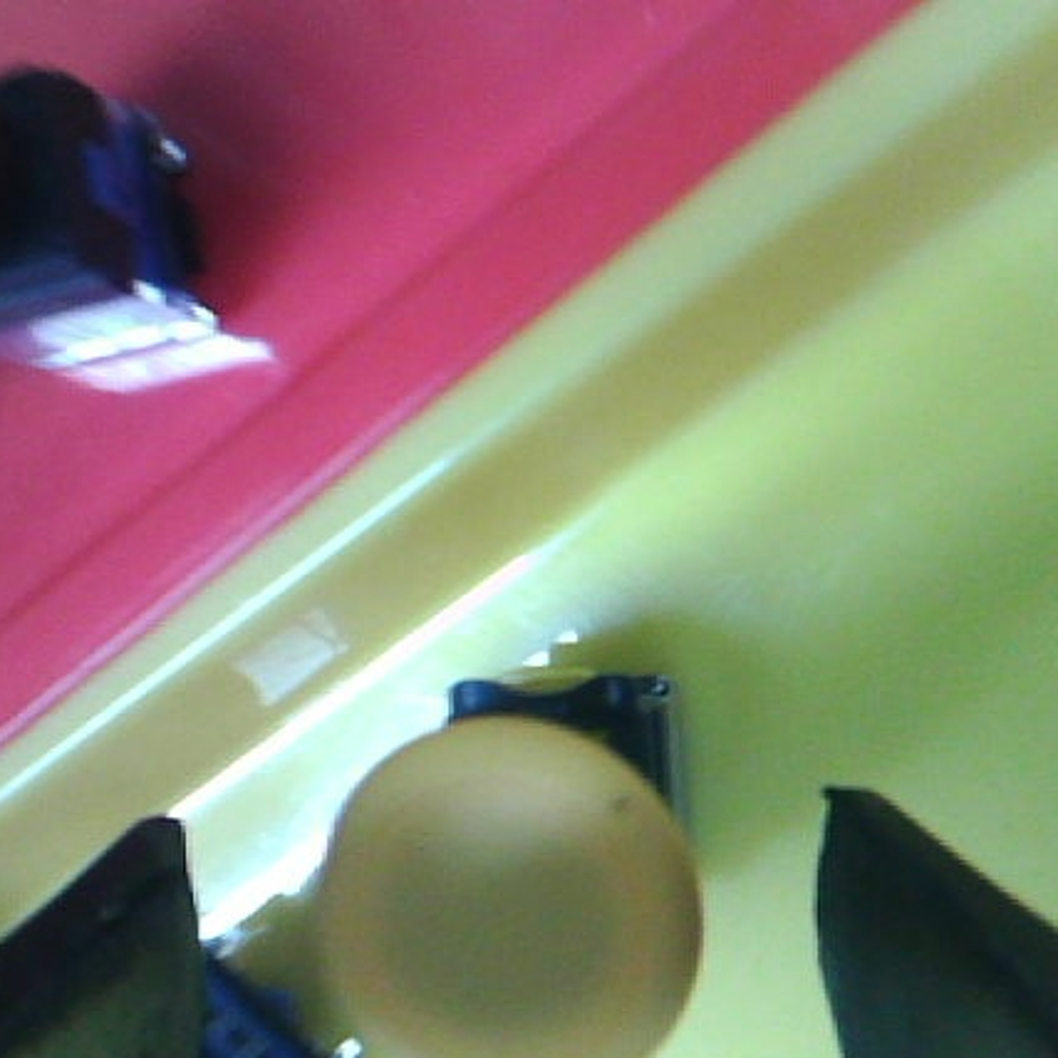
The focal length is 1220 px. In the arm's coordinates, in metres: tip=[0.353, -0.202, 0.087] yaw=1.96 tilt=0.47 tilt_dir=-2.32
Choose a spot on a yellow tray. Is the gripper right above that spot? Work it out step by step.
Yellow tray: pixel (903, 452)
Spot straight below the gripper: (526, 901)
Error right in the picture ≈ 0.044 m
Error up in the picture ≈ 0.051 m
Picture right, in the arm's axes = (cos(yaw), sin(yaw)) = (cos(1.96), sin(1.96)) = (-0.379, 0.925)
Picture up, in the arm's axes = (-sin(yaw), cos(yaw)) = (-0.925, -0.379)
Move = error right × picture right + error up × picture up = 0.044 × (-0.379, 0.925) + 0.051 × (-0.925, -0.379) = (-0.064, 0.021) m
Goal = tip + move = (0.353, -0.202) + (-0.064, 0.021) = (0.289, -0.181) m
Length of the move = √((-0.064)² + 0.021²) = 0.067 m
Lined up (within 0.02 m)? 0.067 ≥ 0.02, so no
